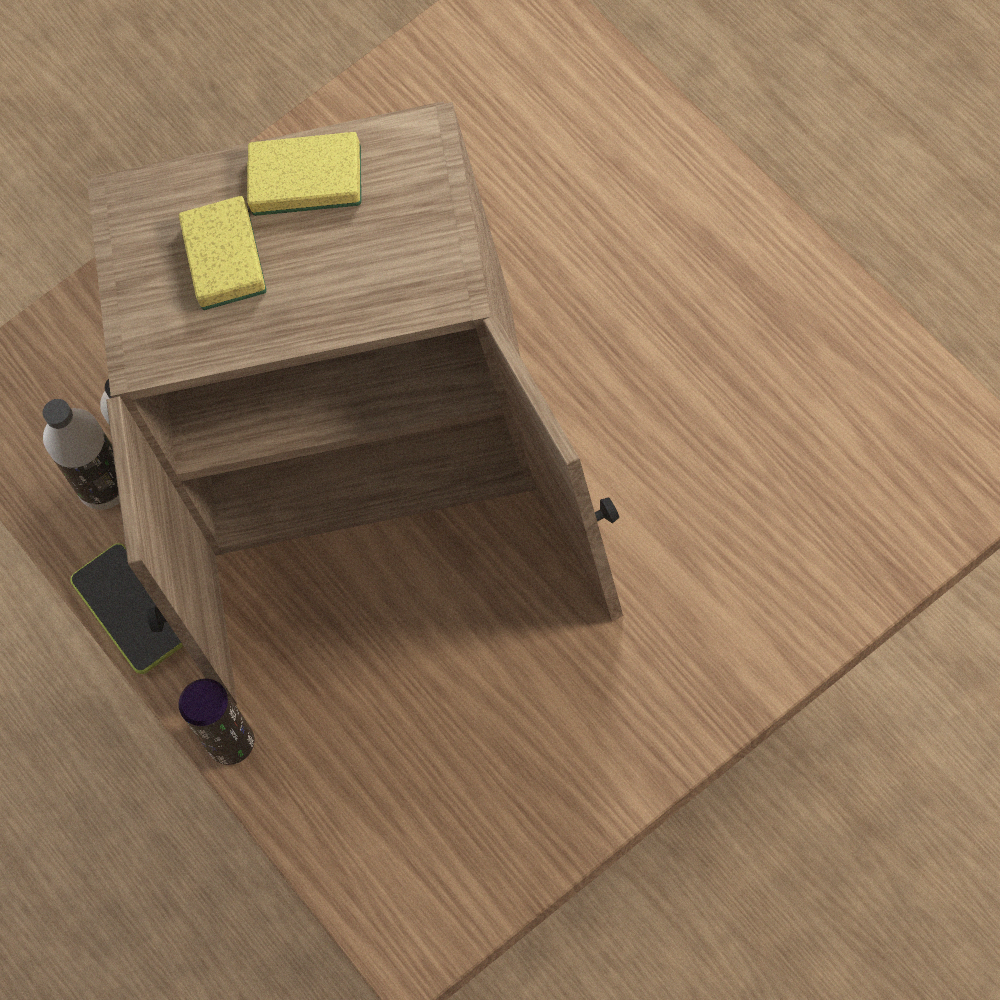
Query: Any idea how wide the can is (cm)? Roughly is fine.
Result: 5 centimeters
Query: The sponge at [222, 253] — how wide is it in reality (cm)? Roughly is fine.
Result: 7 centimeters
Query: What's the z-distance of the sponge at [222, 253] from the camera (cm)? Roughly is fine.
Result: 280 centimeters
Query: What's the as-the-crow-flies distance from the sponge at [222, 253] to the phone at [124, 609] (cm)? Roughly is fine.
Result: 52 centimeters
